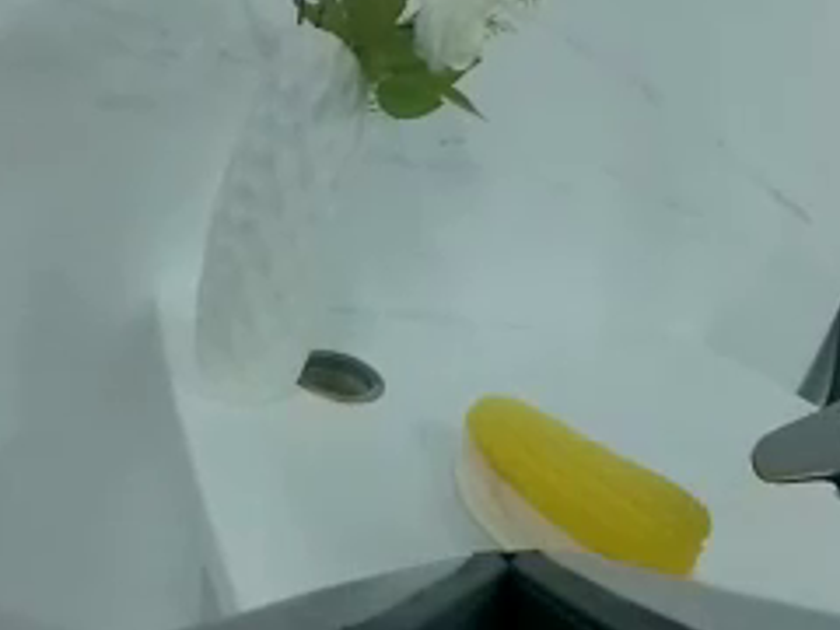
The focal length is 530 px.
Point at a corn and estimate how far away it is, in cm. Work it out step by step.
Pixel: (586, 481)
Opposite edges: (463, 447), (691, 570)
Apparent size = sqrt((691 - 463)^2 + (570 - 447)^2) = 259 px
True size: about 14.6 cm
Distance = focal length * true size / apparent size = 530 * 14.6 / 259 = 29.9 cm
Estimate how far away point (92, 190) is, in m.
0.308
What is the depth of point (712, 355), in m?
0.835
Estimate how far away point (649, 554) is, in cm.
25.2
